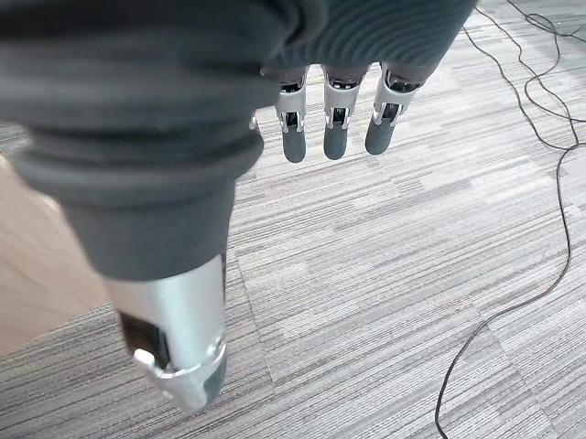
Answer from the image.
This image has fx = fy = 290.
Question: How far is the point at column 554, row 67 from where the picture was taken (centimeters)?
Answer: 87.8

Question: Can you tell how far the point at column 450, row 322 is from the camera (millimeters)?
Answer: 516

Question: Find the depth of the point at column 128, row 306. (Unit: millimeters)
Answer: 66

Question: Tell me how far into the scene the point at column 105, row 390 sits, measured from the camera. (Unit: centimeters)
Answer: 44.5

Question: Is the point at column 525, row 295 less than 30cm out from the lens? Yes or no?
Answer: No.

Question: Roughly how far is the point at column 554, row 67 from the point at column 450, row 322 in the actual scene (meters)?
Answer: 0.938

